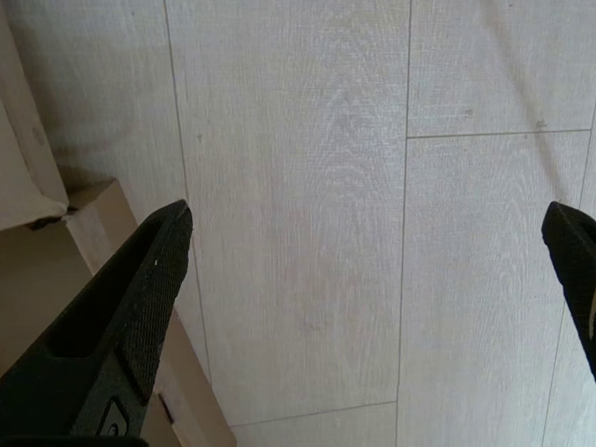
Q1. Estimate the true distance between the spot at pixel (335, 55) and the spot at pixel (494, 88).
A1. Measured point to point, the spot at pixel (335, 55) and the spot at pixel (494, 88) are 15.4 centimetres apart.

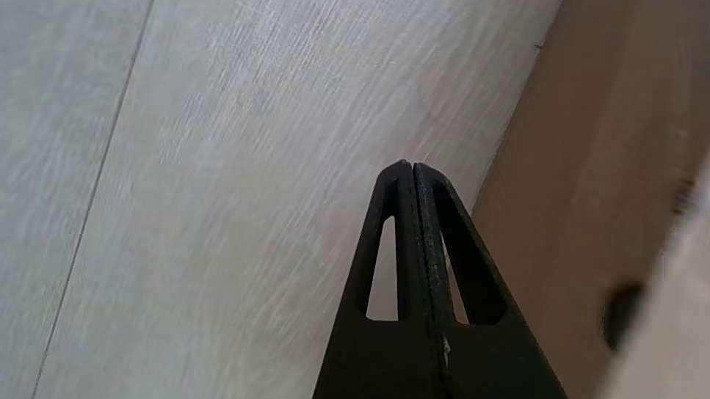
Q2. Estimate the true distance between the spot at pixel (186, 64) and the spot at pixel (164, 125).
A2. Measured point to point, the spot at pixel (186, 64) and the spot at pixel (164, 125) are 4.3 centimetres apart.

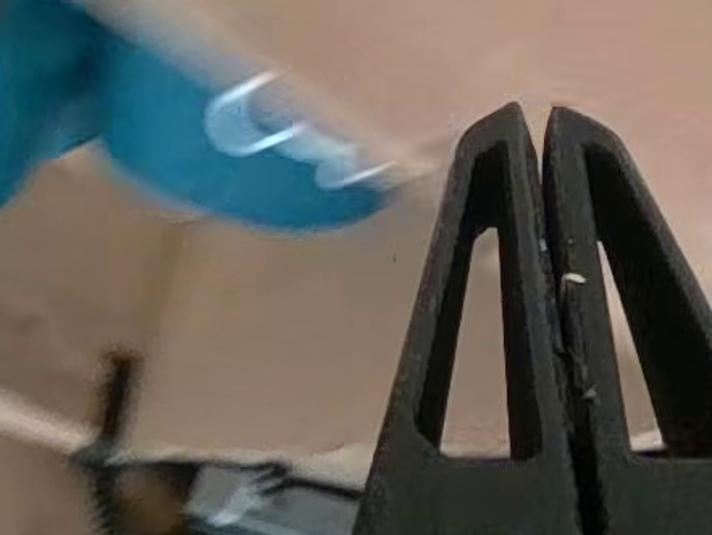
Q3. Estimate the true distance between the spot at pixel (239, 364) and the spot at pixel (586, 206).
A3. Measured point to point, the spot at pixel (239, 364) and the spot at pixel (586, 206) are 36.8 centimetres apart.

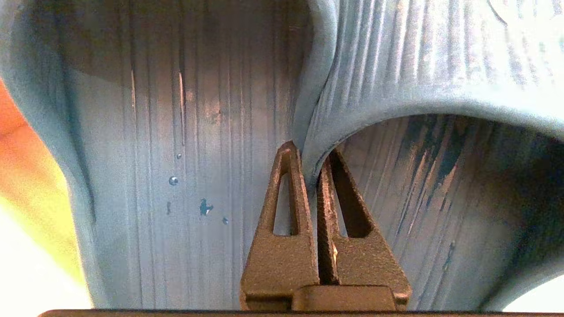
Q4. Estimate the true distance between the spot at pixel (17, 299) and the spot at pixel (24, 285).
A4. Measured point to point, the spot at pixel (17, 299) and the spot at pixel (24, 285) are 1.5 centimetres apart.

